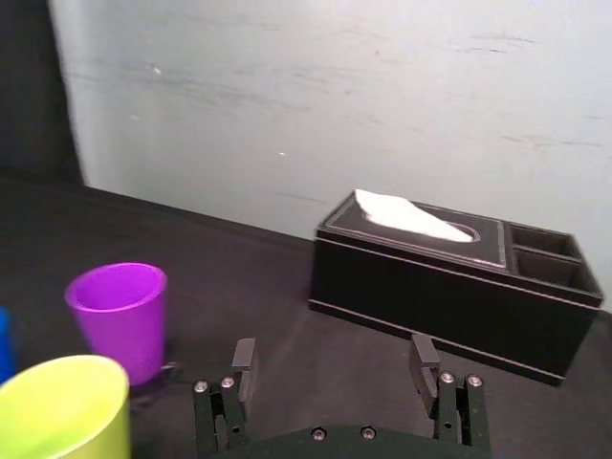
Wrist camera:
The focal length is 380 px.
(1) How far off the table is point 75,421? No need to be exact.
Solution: About 42 mm
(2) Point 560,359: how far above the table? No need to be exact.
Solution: About 30 mm
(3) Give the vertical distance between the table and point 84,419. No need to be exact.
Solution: About 42 mm
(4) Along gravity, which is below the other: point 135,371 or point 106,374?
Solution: Point 135,371
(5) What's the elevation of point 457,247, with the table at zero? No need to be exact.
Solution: About 95 mm
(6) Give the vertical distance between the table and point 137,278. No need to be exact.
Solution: About 66 mm
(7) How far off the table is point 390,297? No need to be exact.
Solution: About 43 mm
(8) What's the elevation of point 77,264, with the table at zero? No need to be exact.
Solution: About 0 mm
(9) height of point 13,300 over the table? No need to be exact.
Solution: About 0 mm
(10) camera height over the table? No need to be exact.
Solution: About 247 mm
